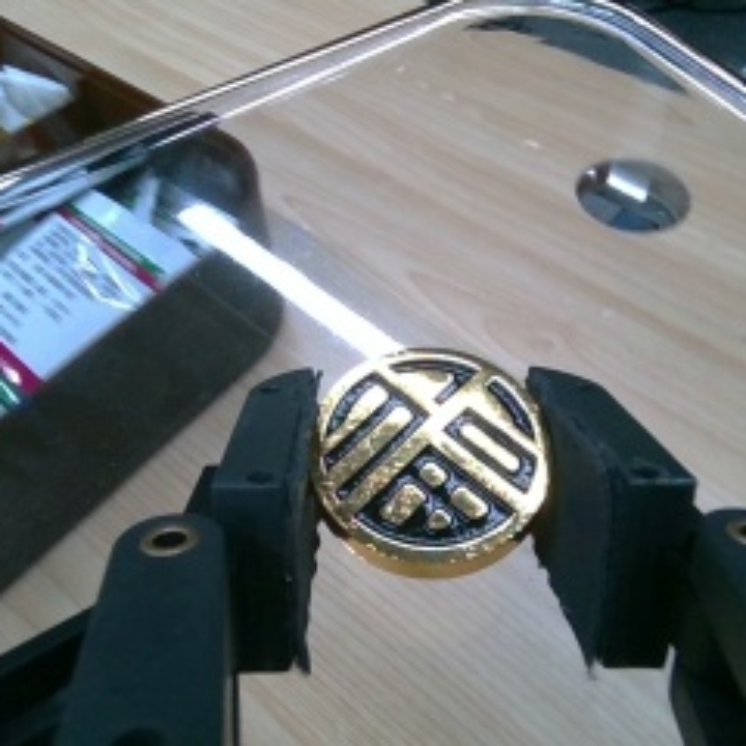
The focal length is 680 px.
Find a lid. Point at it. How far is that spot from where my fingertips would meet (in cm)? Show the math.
Where the fingertips would meet: pixel (416, 412), depth ≈ 11.2 cm
Lid: pixel (632, 194), depth ≈ 30.6 cm
Forward = object depth - fingertip depth = 30.6 - 11.2 = 19.4 cm
Right of the fingertips ≈ 11.4 cm
Down from the fingertips ≈ -8.8 cm
Straight-line distance = √(forward² + right² + down²) = √(19.4² + 11.4² + (-8.8)²) = 24.2 cm
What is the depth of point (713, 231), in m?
0.290
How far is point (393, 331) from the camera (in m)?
0.267
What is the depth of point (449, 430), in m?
0.092
